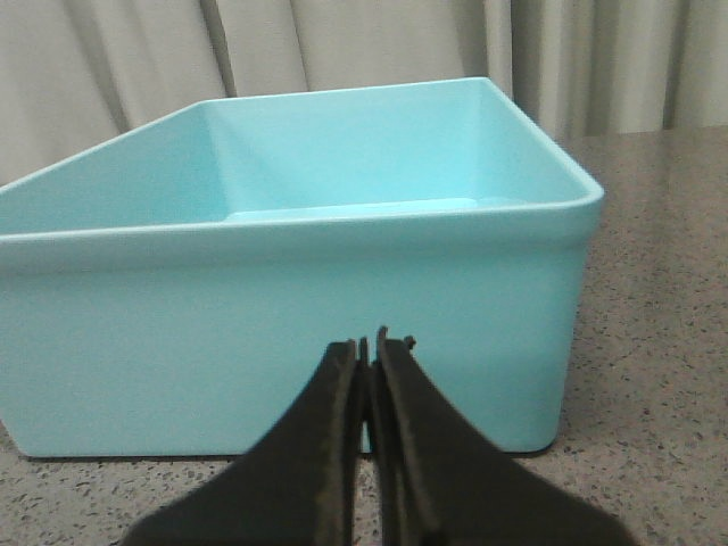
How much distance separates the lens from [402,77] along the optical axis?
2.095 ft

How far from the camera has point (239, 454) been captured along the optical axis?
0.746 ft

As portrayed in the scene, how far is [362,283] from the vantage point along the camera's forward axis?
18.3 centimetres

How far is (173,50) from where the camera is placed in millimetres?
623

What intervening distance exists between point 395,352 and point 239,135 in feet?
1.300

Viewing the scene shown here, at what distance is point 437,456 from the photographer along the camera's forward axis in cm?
7.0

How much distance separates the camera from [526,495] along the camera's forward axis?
6.1 cm

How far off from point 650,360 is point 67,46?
25.76 inches

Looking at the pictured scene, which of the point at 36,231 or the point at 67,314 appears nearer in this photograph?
the point at 67,314

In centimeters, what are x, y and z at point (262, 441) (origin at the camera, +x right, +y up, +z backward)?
(-1.4, -2.6, -7.5)

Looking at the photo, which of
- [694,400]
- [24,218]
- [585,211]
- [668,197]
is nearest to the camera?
[585,211]

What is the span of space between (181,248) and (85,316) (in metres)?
0.049

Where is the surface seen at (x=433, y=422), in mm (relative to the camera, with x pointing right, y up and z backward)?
(10, -25, -80)

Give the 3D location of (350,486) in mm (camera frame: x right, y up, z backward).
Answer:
(-2, -37, -88)

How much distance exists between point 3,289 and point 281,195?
305 millimetres

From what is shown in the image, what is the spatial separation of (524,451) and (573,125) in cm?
54.8

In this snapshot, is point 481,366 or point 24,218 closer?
point 481,366

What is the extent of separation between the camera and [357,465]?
0.106 m

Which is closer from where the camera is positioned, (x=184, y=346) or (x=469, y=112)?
(x=184, y=346)

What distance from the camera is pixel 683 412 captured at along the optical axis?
22.4cm

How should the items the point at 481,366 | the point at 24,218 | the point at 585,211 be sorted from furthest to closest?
1. the point at 24,218
2. the point at 481,366
3. the point at 585,211

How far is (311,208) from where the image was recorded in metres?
0.490

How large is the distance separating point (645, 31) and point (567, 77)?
0.088 m
